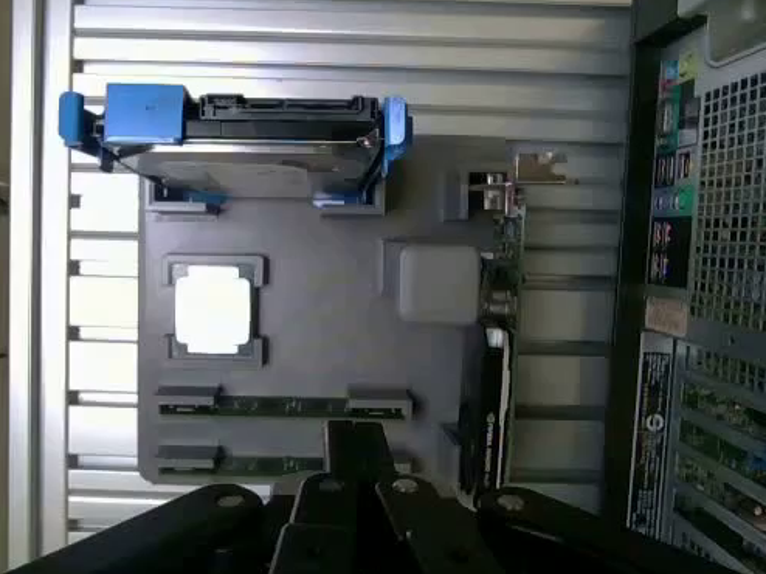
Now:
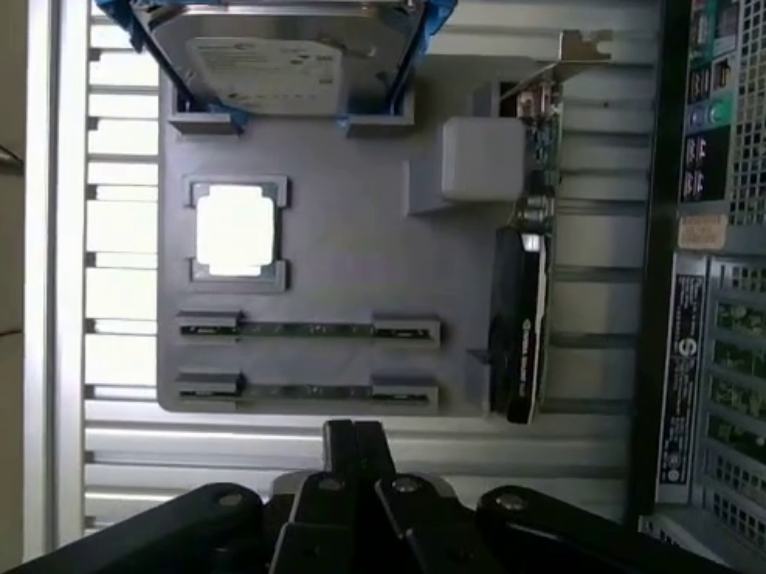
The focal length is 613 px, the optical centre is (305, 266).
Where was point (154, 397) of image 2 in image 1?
[135, 467]
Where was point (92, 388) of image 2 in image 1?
[75, 457]
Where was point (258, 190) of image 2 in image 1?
[235, 271]
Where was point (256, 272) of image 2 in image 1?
[233, 350]
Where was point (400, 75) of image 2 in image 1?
[368, 176]
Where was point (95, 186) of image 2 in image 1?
[77, 262]
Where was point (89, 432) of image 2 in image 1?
[72, 500]
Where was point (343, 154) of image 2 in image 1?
[318, 235]
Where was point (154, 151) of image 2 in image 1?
[134, 228]
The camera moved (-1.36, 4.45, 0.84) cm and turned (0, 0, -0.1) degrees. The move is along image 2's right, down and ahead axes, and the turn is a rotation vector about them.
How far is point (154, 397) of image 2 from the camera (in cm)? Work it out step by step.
Match in image 1: (135, 467)
Lens distortion: small
Without the rotation = (135, 467) rotated by (0, 0, 0.1) degrees = (135, 467)
Disparity in y = 467 − 397 = 70 px
Pixels from centre = 467 − 266 = 201 px
Depth = (focal length × move down − pixels from centre × move ahead) ÷ disparity = (613 × 4.45 − 201 × 0.84) ÷ 70 = (2727.85 − 168.84) ÷ 70 = 2559.01 ÷ 70 = 36.6 cm
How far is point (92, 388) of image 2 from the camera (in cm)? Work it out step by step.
Match in image 1: (75, 457)
Lens distortion: small
Without the rotation = (75, 457) rotated by (0, 0, 0.1) degrees = (75, 457)
Disparity in y = 457 − 388 = 69 px
Pixels from centre = 457 − 266 = 191 px
Depth = (focal length × move down − pixels from centre × move ahead) ÷ disparity = (613 × 4.45 − 191 × 0.84) ÷ 69 = (2727.85 − 160.44) ÷ 69 = 2567.41 ÷ 69 = 37.2 cm
